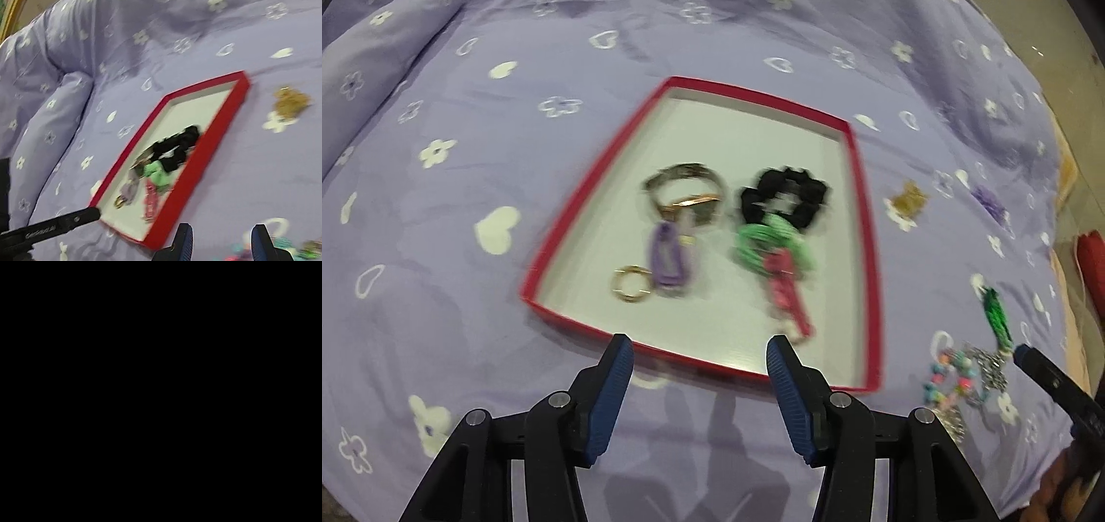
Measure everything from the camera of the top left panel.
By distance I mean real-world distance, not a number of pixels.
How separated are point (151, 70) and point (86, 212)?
450 mm

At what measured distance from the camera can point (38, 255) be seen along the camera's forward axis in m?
0.48

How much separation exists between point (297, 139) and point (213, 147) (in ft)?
0.35

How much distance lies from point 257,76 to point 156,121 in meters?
0.23

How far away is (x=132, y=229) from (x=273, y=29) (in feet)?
1.43

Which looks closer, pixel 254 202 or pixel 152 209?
pixel 254 202

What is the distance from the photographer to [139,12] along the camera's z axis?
1.947 ft

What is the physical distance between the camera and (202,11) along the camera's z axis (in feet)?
1.67

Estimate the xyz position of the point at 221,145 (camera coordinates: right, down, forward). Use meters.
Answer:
(0.077, 0.018, 0.289)

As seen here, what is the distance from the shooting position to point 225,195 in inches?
8.89

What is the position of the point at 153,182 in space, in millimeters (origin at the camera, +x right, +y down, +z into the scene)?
(-11, 66, 293)

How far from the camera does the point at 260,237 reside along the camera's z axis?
90 millimetres

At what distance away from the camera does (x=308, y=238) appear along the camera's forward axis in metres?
0.14

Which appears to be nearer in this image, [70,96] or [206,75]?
[206,75]

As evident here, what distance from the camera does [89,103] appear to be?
0.88 m

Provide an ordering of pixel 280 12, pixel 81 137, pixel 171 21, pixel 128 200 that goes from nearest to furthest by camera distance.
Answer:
pixel 128 200
pixel 280 12
pixel 171 21
pixel 81 137

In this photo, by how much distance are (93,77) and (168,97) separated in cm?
50.5

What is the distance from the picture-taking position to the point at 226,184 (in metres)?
0.24

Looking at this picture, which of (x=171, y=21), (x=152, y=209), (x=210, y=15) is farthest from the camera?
(x=171, y=21)

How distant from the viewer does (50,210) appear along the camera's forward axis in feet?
1.84

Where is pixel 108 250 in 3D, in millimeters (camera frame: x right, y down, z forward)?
(-81, 160, 286)

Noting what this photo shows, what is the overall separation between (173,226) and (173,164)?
99 millimetres

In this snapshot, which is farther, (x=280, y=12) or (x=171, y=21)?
(x=171, y=21)
